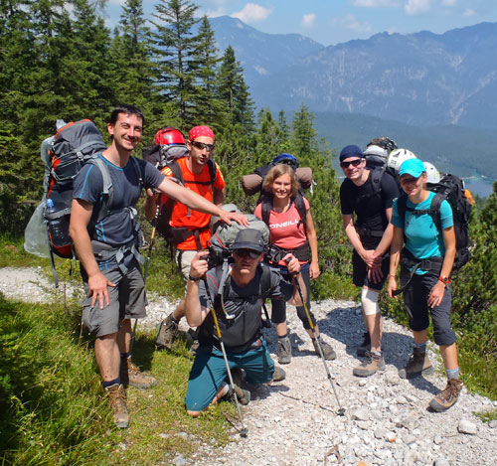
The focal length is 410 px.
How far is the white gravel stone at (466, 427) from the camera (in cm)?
416.4
